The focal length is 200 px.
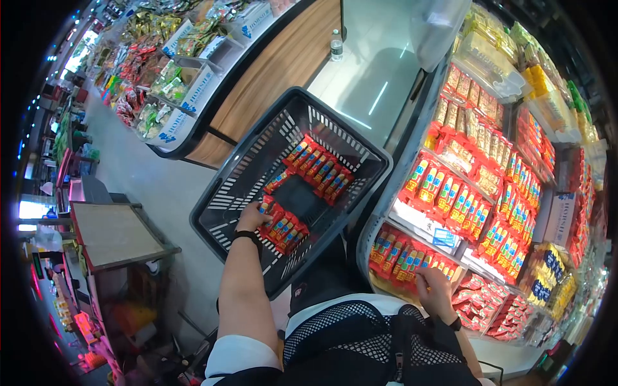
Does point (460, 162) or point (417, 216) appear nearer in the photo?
point (460, 162)

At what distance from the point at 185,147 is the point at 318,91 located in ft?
3.29

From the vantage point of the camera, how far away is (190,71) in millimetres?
536

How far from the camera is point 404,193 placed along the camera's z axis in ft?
1.43

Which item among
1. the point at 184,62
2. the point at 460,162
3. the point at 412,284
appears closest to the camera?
the point at 460,162

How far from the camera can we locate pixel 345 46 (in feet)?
4.21

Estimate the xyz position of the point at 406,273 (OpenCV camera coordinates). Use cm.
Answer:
(22.7, 20.3, 44.4)

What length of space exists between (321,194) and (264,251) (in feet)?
0.86

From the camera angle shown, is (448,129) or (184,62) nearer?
(448,129)

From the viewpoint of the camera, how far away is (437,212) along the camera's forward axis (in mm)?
433

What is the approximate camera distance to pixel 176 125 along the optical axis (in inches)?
21.87

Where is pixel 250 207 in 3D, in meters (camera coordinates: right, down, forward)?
(-0.205, 0.039, 0.573)

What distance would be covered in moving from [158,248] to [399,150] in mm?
1672

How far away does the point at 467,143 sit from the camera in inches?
15.80

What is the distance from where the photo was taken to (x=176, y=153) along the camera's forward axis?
2.188ft

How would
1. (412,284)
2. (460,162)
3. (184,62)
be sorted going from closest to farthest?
(460,162) < (412,284) < (184,62)

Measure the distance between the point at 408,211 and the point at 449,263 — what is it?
20.9cm

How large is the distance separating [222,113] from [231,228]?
1.638 feet

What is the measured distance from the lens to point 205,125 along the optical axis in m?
0.67

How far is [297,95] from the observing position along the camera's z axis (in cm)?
45.3

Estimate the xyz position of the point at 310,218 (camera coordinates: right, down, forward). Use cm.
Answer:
(-2.6, 8.3, 67.6)

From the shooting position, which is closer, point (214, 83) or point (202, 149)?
point (214, 83)

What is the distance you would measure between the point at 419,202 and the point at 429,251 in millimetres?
152
